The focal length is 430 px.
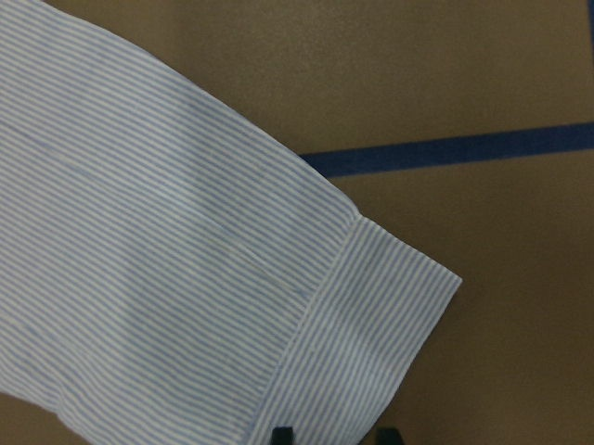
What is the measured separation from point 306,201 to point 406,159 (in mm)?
41

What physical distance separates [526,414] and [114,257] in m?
0.166

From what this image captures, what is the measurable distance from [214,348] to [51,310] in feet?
0.219

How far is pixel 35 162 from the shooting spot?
172mm

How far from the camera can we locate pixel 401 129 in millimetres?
163

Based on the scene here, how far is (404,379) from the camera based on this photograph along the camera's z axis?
0.161 metres

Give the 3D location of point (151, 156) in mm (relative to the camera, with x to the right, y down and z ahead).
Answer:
(-57, -26, 169)

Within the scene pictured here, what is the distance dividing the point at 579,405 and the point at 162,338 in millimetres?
156

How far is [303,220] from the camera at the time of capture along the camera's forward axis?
6.40 inches

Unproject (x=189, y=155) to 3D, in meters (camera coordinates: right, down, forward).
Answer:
(-0.042, -0.026, 0.168)

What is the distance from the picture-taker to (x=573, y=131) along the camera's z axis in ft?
0.522

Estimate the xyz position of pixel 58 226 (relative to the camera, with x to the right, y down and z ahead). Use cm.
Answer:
(-9.5, 0.2, 17.0)

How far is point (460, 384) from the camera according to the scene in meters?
0.160

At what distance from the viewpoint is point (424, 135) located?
16.3 cm

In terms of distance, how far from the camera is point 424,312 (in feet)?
0.516

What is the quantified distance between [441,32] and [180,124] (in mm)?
106

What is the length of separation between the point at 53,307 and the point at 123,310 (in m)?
0.030

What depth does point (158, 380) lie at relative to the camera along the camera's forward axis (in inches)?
6.16
